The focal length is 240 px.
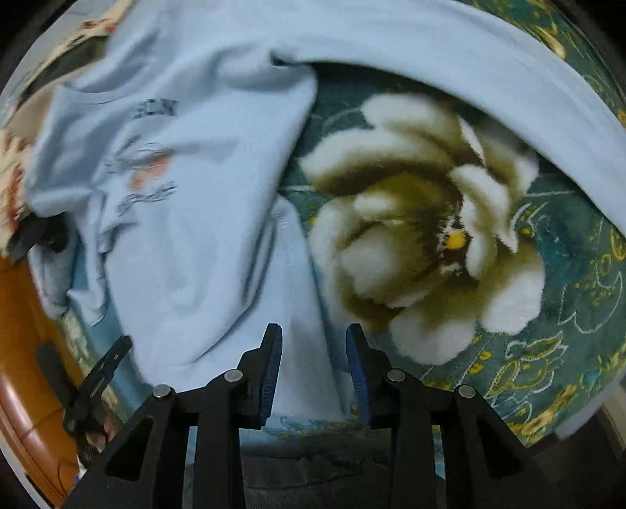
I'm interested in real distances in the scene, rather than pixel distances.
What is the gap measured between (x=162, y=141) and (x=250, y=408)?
194mm

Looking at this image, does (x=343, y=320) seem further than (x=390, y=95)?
Yes

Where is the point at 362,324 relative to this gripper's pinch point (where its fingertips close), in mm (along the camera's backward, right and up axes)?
(-9, 29, 4)

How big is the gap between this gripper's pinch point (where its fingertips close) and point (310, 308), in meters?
0.019

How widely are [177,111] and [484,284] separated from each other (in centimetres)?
23.8

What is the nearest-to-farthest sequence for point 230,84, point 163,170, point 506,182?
point 506,182, point 230,84, point 163,170

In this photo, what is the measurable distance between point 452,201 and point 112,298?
356mm

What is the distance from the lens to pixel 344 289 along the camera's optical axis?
0.137 metres

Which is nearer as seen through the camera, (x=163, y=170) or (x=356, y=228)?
(x=356, y=228)

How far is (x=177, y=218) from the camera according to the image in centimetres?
15.9

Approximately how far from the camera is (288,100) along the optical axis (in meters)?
0.115

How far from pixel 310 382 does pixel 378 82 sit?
0.642 ft

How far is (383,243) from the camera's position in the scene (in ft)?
0.407

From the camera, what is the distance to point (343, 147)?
118 mm

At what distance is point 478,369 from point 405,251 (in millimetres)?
97

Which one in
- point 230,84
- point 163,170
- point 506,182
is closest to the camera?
point 506,182

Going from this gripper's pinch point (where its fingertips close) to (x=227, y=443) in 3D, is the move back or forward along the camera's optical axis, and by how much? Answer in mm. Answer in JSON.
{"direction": "back", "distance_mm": 82}

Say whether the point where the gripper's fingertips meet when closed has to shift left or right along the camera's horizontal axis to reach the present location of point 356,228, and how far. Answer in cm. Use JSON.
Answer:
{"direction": "right", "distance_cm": 2.2}

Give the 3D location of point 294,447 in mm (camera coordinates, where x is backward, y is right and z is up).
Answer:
(-193, -18, -179)

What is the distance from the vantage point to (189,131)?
135mm

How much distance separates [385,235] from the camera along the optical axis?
123mm

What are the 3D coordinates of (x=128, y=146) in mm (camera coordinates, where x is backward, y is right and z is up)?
(-150, -168, 113)

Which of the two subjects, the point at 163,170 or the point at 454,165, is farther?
the point at 163,170

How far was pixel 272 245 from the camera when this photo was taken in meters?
0.143

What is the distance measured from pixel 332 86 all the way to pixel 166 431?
0.174m

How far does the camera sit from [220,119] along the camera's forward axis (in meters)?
0.129

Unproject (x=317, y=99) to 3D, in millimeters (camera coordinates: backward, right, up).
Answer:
(-115, 3, 99)
